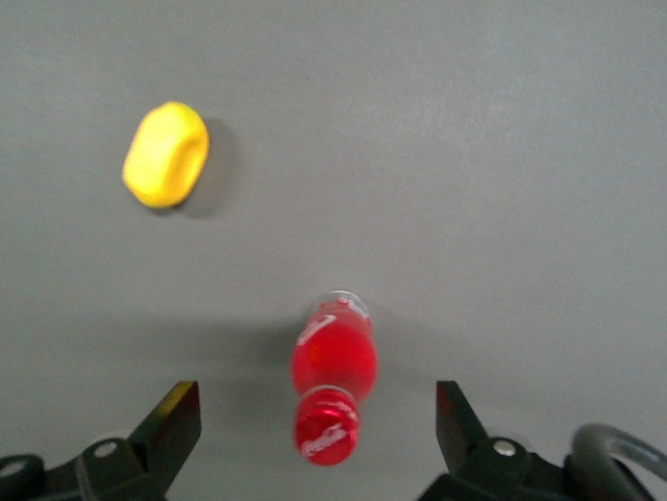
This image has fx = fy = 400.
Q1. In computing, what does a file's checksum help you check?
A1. It helps you check whether the file's data has been changed or corrupted.

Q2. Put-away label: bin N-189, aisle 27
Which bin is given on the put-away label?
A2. Bin N-189

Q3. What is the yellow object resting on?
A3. The yellow object is resting on a plain grey surface.

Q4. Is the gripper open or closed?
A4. The gripper is open.

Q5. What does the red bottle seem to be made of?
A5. Plastic

Q6. Find the real distance, not the image one, between the point at <178, 208> and the coke bottle at <334, 376>. (Unit: inches) Just the number.
A6. 8.3

